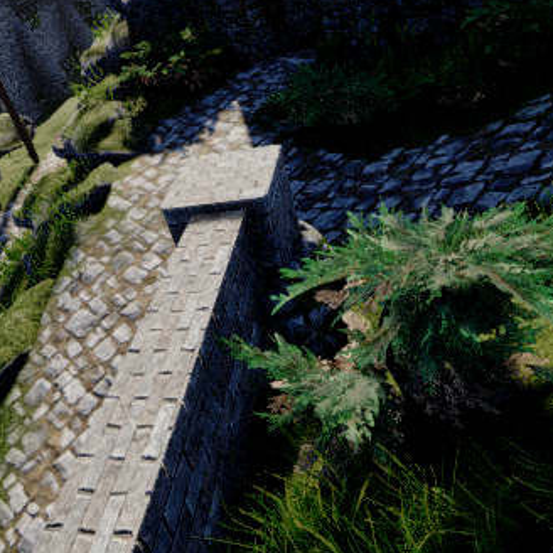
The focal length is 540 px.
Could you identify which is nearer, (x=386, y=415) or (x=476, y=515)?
(x=476, y=515)

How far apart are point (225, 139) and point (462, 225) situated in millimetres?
8242

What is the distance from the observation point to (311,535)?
127 inches

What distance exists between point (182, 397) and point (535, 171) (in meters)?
4.10

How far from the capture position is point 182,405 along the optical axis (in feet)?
10.1

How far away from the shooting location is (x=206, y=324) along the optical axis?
3.53m

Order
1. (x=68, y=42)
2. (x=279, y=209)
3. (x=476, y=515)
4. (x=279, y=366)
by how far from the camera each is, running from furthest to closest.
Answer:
1. (x=68, y=42)
2. (x=279, y=209)
3. (x=279, y=366)
4. (x=476, y=515)

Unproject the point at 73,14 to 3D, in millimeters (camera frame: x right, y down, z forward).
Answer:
(-15438, -19896, 38096)

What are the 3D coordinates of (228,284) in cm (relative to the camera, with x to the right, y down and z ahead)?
(-37, 4, 400)

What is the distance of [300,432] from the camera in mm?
4012

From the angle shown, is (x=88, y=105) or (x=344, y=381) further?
(x=88, y=105)

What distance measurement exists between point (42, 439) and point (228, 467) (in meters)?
4.27

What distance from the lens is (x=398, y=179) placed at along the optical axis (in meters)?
6.88

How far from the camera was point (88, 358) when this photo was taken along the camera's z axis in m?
7.60

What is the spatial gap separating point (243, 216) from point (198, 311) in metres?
1.16

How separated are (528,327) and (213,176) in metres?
2.98

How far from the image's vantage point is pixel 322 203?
7555 millimetres

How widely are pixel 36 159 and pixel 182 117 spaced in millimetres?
9949

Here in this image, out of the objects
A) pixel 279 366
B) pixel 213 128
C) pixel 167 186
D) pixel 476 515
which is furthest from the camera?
pixel 213 128

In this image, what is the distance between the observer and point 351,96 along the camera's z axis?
352 inches

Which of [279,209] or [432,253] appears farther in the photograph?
[279,209]

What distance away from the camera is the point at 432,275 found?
2617 mm

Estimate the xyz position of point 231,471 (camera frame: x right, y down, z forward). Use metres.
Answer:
(-0.33, 1.32, 3.80)
